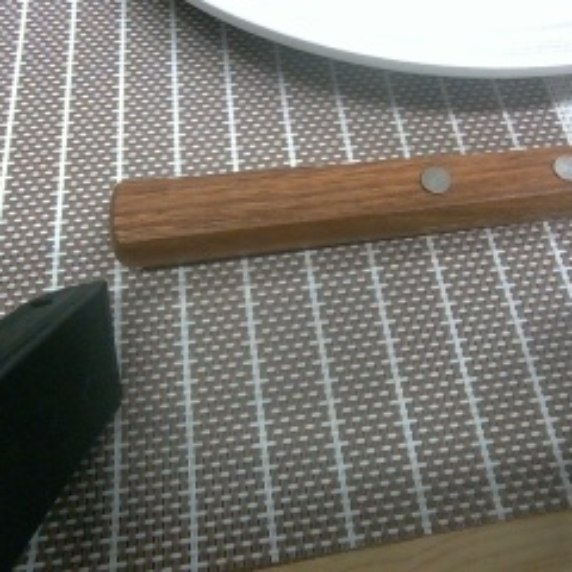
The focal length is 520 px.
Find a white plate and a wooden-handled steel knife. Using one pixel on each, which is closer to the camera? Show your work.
White plate: pixel (492, 39), depth: about 12.1 cm
Wooden-handled steel knife: pixel (187, 220), depth: about 9.7 cm
Compare the depths: 9.7 < 12.1
Closer to the camera: wooden-handled steel knife
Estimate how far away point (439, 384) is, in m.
0.097
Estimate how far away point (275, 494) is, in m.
0.090
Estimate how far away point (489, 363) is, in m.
0.099
